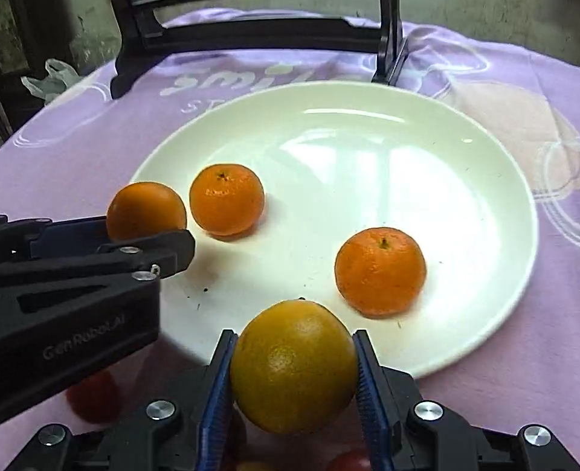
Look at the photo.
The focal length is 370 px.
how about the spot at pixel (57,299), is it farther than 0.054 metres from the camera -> Yes.
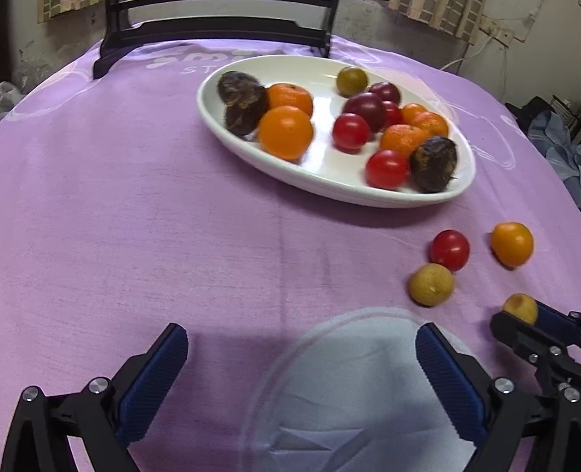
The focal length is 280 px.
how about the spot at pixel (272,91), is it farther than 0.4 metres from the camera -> No.
